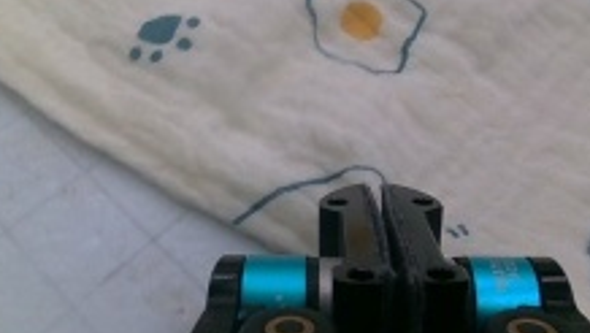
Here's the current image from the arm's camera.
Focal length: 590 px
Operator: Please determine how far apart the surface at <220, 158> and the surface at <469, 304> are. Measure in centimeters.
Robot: 7.1cm
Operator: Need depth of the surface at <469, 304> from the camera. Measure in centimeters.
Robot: 7.7cm
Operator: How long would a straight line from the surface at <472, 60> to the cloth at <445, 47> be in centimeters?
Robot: 0.8cm
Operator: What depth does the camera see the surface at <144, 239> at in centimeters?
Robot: 12.1cm
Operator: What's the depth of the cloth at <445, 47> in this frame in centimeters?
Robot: 14.8cm
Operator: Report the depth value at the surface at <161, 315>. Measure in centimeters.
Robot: 11.2cm
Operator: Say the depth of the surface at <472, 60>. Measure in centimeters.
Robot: 14.5cm
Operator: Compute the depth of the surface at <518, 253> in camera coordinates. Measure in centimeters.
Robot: 11.8cm
